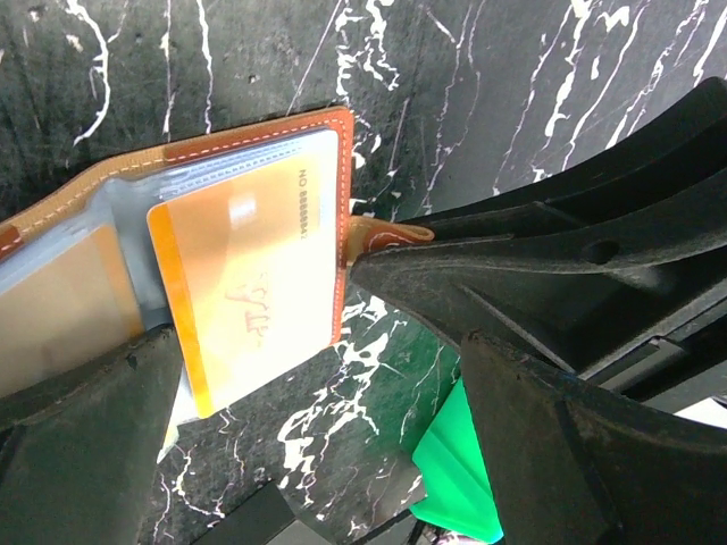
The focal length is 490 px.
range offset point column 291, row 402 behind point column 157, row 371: 10 centimetres
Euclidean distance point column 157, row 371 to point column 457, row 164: 14 centimetres
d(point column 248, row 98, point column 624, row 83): 20 centimetres
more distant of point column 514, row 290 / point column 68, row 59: point column 514, row 290
